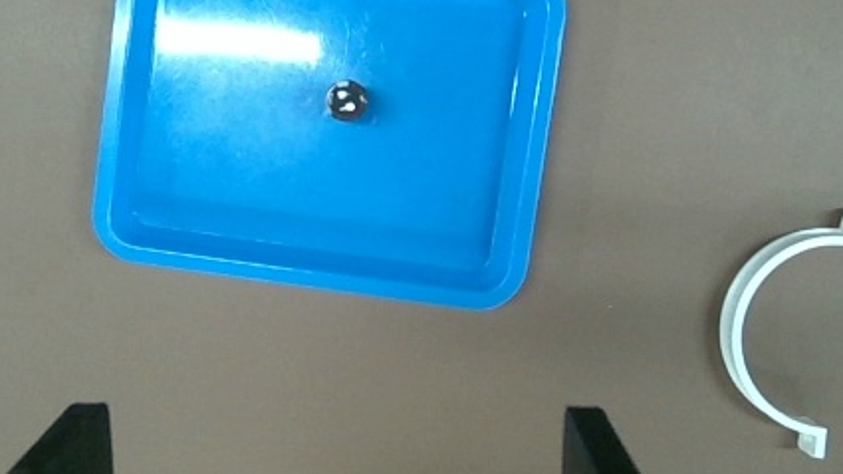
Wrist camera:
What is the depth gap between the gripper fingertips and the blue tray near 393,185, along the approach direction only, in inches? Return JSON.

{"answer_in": 18}

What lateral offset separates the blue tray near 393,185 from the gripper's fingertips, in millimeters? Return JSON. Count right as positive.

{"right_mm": 16}

